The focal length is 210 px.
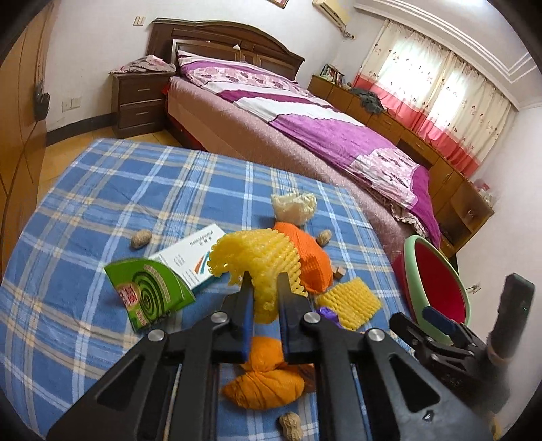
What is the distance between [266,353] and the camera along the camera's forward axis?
5.65 inches

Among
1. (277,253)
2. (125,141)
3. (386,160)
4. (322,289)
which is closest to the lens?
(277,253)

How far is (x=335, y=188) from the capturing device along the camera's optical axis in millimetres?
449

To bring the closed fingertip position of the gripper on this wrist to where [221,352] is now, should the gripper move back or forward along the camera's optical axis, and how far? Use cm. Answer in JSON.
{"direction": "back", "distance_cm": 7.1}

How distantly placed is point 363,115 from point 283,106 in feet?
6.96

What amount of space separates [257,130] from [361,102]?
254.2cm

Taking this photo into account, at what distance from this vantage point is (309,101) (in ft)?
5.45

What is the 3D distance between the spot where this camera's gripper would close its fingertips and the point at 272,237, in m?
0.03

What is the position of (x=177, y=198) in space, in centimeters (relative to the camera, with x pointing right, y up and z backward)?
(-12.2, 3.5, -26.0)

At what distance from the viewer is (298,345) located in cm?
6.3

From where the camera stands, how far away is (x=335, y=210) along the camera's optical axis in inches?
14.99

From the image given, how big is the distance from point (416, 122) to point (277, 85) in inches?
85.68

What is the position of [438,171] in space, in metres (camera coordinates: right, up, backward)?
(2.301, 0.717, -2.058)

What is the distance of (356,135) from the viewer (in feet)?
4.15

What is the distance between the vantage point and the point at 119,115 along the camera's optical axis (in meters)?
1.07

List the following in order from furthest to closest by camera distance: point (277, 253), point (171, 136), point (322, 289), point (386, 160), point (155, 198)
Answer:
1. point (171, 136)
2. point (386, 160)
3. point (155, 198)
4. point (322, 289)
5. point (277, 253)

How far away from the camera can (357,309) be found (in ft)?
0.71

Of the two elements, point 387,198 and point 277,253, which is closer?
point 277,253

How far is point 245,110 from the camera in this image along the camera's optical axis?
972 mm

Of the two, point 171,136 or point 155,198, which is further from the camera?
point 171,136

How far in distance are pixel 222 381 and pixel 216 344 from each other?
0.12 m

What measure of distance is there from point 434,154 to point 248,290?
10.468ft

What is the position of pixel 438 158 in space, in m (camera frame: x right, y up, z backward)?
(2.328, 0.906, -2.040)

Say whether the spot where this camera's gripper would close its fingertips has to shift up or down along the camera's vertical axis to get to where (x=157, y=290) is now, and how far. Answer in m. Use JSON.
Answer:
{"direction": "down", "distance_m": 0.019}

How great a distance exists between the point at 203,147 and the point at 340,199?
1.01 metres

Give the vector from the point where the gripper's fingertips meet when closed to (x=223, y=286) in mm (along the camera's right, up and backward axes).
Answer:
(-45, -28, -71)

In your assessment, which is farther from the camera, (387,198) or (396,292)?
(387,198)
